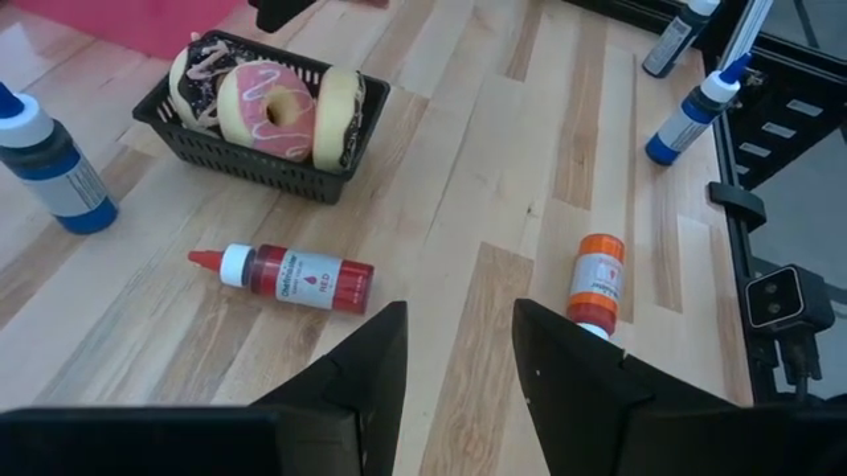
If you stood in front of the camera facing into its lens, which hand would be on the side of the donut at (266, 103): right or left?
right
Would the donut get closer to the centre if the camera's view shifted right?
no
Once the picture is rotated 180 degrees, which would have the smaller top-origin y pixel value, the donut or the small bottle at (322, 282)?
the small bottle
